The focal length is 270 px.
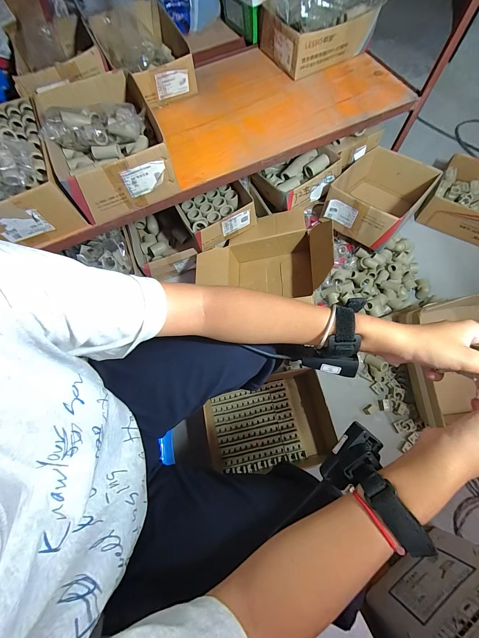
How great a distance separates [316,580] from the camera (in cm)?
22.5

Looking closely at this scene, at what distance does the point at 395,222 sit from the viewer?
720 mm

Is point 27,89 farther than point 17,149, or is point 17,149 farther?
point 27,89

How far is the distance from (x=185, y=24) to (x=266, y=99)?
43.5 cm

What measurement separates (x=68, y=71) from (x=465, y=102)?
1642 mm

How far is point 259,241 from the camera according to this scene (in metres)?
0.806

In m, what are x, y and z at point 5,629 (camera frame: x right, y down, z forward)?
(-0.135, 0.180, 0.155)

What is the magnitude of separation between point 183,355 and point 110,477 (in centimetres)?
16.9

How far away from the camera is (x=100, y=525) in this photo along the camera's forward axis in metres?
0.251

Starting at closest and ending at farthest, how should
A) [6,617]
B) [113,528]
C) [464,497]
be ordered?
[6,617], [113,528], [464,497]

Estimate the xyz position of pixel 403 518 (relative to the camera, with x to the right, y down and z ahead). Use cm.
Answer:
(14.0, 17.0, 22.7)

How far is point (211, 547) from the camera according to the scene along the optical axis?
0.304 meters

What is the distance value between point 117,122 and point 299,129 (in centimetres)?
45.3

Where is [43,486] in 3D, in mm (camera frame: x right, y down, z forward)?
(-160, 136, 217)

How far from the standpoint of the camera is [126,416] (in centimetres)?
35.9

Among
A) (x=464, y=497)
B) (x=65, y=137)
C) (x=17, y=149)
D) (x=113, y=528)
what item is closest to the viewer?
(x=113, y=528)

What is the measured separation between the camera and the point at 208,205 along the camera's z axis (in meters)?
0.829

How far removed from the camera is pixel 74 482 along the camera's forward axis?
0.235 meters

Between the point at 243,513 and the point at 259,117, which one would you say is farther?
the point at 259,117

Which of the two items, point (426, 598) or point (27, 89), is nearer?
point (426, 598)

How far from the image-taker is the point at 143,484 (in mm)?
323

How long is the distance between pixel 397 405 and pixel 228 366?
599mm

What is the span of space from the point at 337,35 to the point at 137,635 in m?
1.202
